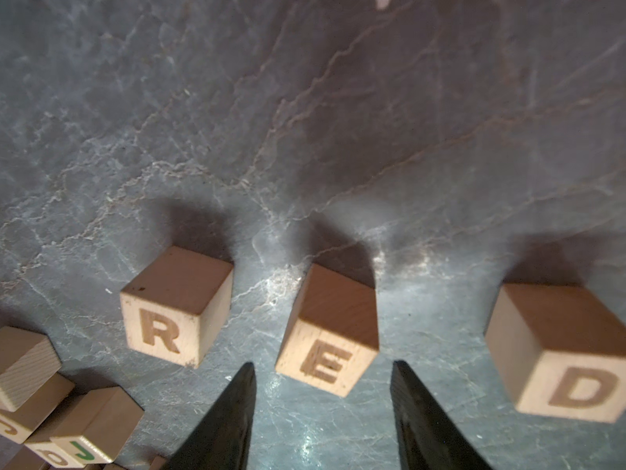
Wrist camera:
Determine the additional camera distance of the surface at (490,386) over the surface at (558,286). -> 3.1 cm.
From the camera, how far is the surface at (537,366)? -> 8.4 cm.
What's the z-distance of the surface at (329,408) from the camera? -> 15.9 cm.
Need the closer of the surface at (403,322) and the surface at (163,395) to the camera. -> The surface at (403,322).
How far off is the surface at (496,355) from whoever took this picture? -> 10.4 cm.
